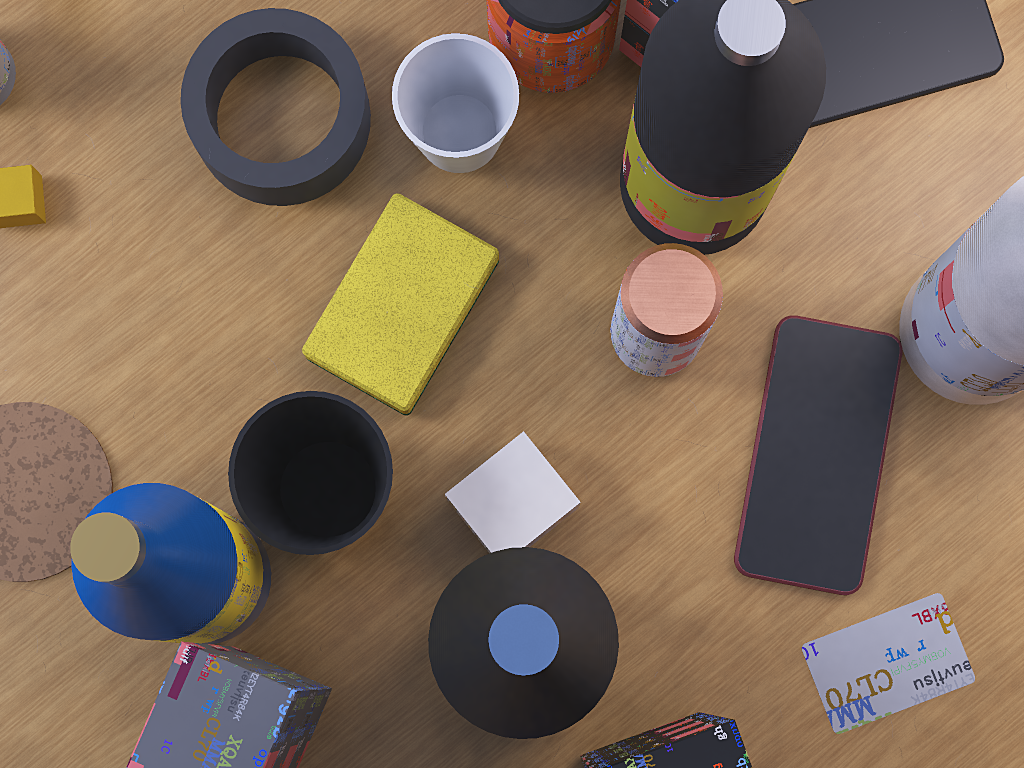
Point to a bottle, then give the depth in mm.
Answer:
[169, 567], 1008 mm

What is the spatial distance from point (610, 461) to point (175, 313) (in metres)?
0.266

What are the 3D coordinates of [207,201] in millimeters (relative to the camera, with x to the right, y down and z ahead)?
(-177, -106, 1268)

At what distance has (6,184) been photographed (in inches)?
48.85

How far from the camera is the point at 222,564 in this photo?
1.050 meters

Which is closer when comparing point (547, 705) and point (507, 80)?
point (547, 705)

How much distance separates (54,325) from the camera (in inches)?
49.56

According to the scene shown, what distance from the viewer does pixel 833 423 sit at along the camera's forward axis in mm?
1242

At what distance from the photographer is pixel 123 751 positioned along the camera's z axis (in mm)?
1227

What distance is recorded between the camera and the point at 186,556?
1021 mm

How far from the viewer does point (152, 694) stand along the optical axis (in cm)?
123.1

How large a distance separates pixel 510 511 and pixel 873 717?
23.8cm

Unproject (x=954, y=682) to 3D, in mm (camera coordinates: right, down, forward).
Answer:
(250, 169, 1229)

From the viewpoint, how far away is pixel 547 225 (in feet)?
4.153

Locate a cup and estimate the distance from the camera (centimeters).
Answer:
[310,472], 124.3 centimeters

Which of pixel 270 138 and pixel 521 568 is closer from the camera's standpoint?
pixel 521 568

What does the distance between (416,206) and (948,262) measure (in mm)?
306

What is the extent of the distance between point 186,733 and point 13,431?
0.937ft
